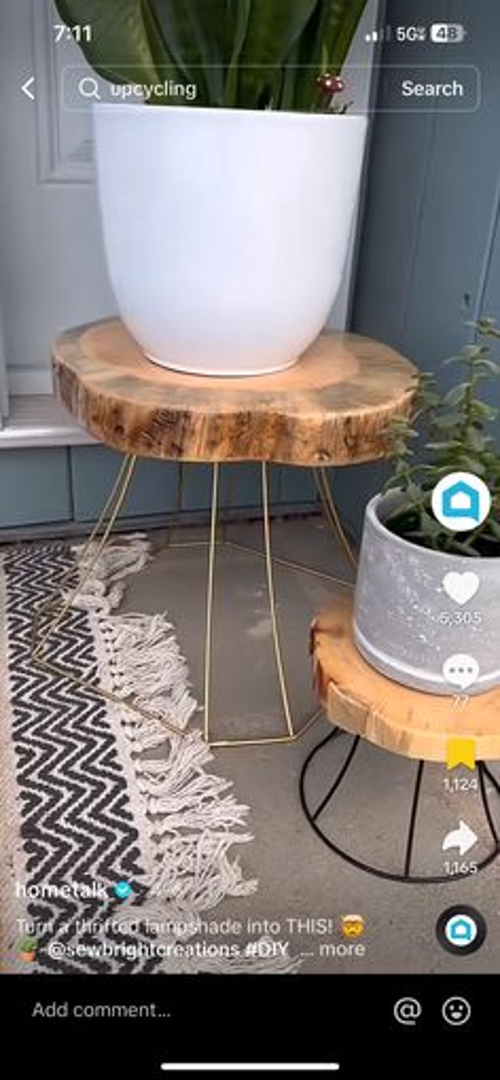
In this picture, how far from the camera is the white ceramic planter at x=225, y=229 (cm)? Its depth is about 106.2 cm.
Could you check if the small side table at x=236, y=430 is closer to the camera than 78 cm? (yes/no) no
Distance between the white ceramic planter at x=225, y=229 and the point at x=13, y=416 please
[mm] Just about 552 mm.
